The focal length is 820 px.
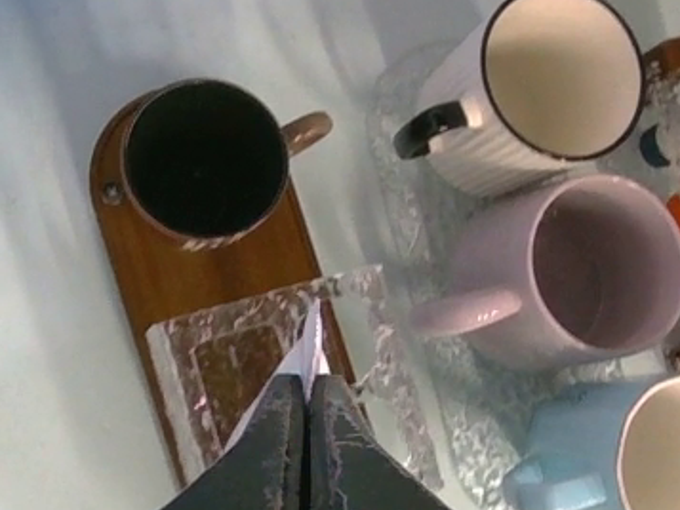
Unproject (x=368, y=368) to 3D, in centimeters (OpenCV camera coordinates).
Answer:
(1.6, 6.3, 45.4)

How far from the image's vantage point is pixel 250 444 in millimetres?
105

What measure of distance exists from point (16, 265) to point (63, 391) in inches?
2.68

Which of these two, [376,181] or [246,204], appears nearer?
[246,204]

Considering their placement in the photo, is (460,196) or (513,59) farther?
(460,196)

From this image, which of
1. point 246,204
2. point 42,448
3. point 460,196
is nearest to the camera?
point 246,204

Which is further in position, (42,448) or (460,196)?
(460,196)

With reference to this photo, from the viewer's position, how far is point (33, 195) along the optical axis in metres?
0.419

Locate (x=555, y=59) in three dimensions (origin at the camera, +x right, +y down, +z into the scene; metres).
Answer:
(0.111, -0.101, 0.432)

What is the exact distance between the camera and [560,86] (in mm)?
436

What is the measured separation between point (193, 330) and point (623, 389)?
20.1cm

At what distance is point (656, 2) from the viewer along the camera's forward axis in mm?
541

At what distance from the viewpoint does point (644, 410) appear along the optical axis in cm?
39.0

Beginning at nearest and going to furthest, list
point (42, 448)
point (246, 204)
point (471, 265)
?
point (246, 204) → point (42, 448) → point (471, 265)

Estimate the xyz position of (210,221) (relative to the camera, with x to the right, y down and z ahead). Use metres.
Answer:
(-0.055, -0.014, 0.349)

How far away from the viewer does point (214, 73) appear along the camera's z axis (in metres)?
0.455

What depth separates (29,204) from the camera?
41.8 centimetres

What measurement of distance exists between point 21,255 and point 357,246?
0.178 metres

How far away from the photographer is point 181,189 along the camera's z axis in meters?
0.357

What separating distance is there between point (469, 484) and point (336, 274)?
0.141m

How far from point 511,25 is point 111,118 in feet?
0.693

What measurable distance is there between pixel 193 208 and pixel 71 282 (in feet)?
0.344

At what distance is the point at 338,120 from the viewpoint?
1.543 ft
